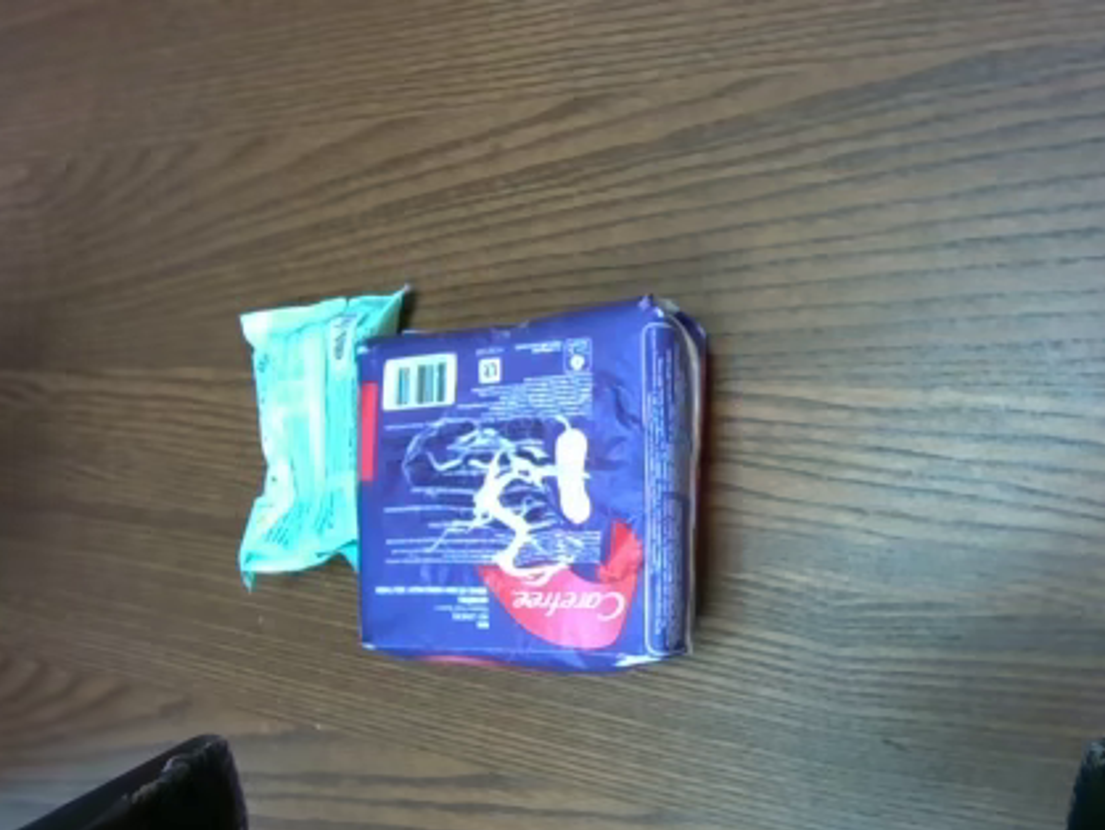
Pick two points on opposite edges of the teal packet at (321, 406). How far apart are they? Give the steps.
True size ≈ 11.5 cm
Endpoints: (320, 562), (323, 303)
Apparent size = √((323 − 320)² + (562 − 303)²) = 259 px
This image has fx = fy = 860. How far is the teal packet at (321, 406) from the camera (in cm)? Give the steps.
Depth = focal length × true size ÷ apparent size = 860 × 11.5 ÷ 259 = 38.2 cm
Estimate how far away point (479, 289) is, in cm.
37.3
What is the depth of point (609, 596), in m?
0.277
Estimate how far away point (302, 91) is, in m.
0.423
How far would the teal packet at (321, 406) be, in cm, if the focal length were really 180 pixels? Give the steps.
Depth = focal length × true size ÷ apparent size = 180 × 11.5 ÷ 259 = 8.0 cm
